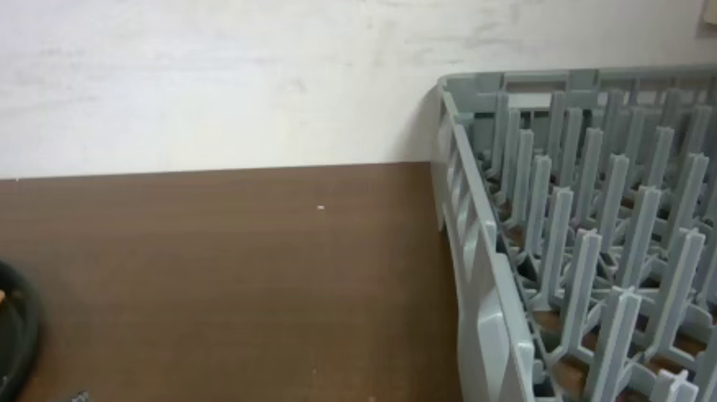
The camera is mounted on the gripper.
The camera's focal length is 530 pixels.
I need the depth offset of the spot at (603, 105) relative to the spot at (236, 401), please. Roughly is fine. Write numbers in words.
Ten inches.
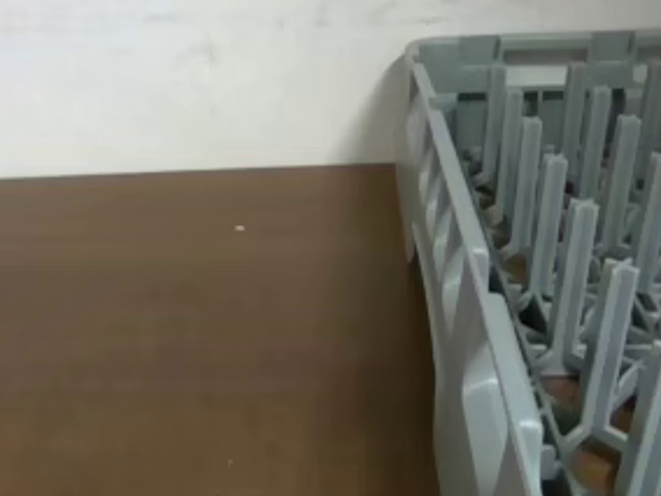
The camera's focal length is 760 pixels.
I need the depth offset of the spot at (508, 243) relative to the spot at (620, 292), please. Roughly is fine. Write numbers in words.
Seven inches.
